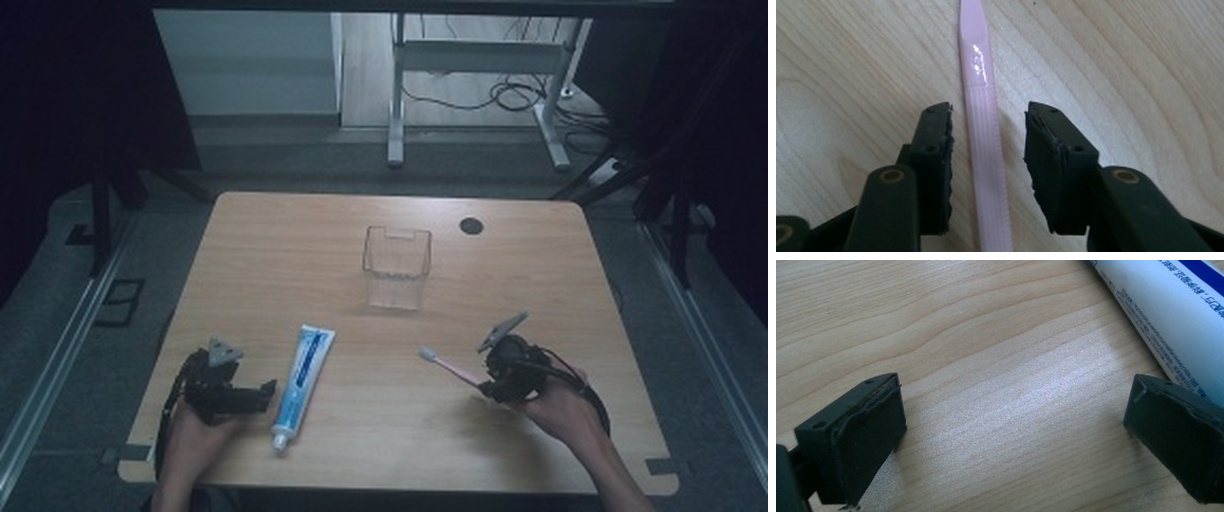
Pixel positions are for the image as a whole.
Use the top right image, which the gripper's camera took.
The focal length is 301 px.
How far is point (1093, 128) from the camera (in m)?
0.13
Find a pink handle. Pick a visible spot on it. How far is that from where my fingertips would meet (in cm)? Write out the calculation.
Where the fingertips would meet: pixel (986, 127), depth: about 11.2 cm
Pink handle: pixel (982, 83), depth: about 12.9 cm
Forward = object depth - fingertip depth = 12.9 - 11.2 = 1.7 cm
Right of the fingertips: about -0.1 cm
Down from the fingertips: about -1.8 cm
Distance = sqrt(forward^2 + right^2 + down^2) = sqrt(1.7^2 + (-0.1)^2 + (-1.8)^2) = 2.5 cm
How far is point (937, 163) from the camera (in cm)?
7.3
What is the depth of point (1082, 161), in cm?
7.2
